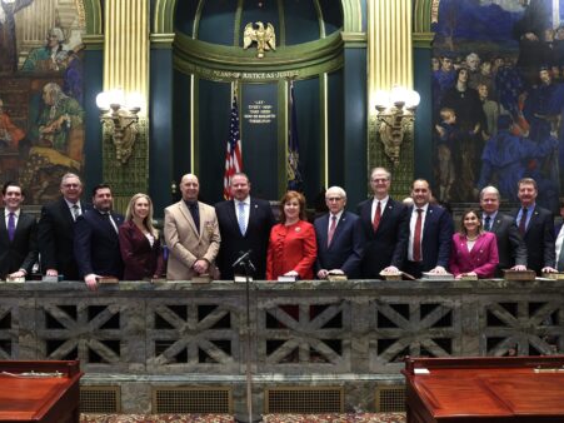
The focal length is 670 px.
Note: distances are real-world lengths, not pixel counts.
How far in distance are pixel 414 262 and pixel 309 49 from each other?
621 cm

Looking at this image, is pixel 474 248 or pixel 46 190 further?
pixel 46 190

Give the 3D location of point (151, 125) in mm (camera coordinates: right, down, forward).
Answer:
(-1933, -1273, 9985)

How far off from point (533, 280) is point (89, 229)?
3566 millimetres

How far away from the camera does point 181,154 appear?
10.7m

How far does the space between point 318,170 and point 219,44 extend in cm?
269

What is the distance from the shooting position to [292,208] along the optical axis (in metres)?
5.62

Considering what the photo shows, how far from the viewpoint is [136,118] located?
9764 millimetres

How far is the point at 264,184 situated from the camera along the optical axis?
11.2m

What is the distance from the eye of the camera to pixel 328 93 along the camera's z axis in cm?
1099

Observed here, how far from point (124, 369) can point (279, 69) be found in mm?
7107

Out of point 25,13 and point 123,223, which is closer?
point 123,223

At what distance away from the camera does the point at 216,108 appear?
11230mm

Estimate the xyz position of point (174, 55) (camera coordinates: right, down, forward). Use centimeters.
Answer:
(-168, -243, 1048)

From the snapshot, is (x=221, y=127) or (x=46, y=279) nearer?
(x=46, y=279)

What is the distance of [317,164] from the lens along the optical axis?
36.3 ft

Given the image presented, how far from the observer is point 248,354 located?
4822 millimetres

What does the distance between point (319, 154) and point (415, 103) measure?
190cm

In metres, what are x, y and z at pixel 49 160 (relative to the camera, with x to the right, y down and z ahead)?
(-3.53, -0.77, 10.19)

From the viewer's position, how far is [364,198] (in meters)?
10.0

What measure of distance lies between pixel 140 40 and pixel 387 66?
3.66m
